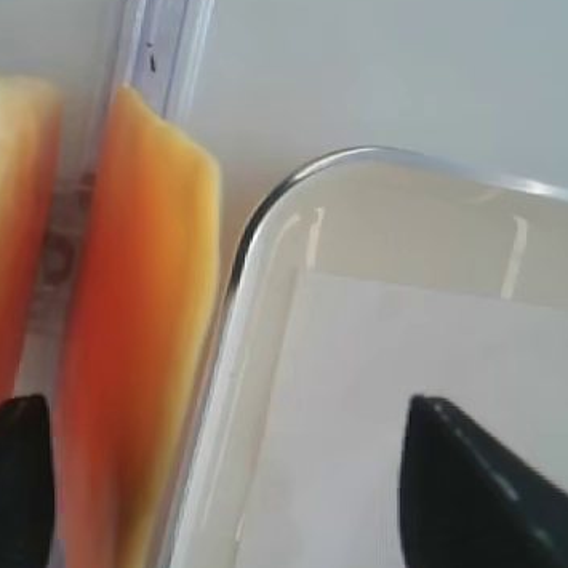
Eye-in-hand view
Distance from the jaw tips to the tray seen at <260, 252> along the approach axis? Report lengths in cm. 7.8 cm
